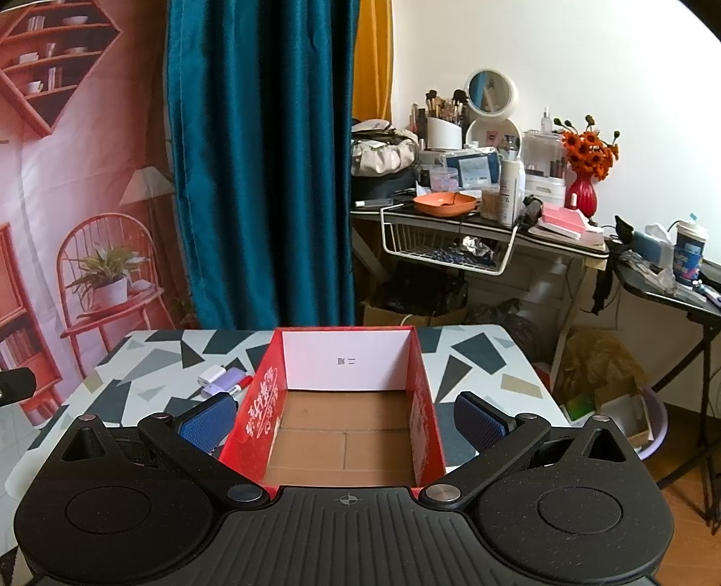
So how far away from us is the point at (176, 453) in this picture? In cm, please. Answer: 6.6 cm.
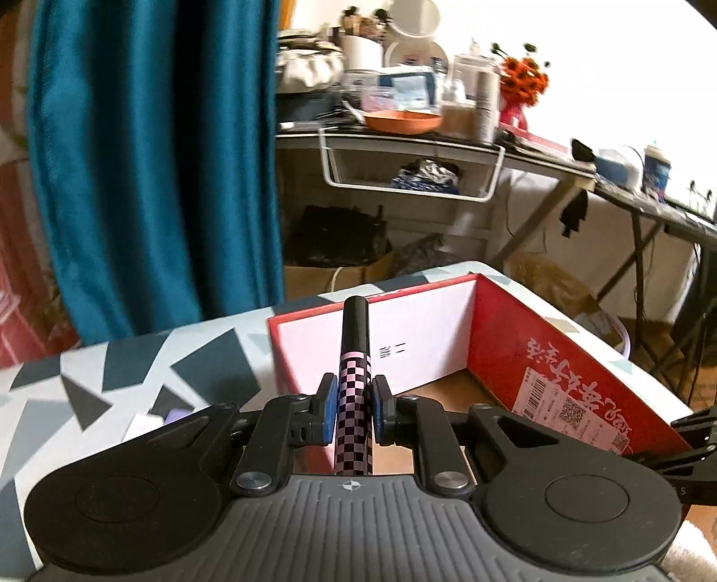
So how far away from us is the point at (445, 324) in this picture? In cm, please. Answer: 34.9 cm.
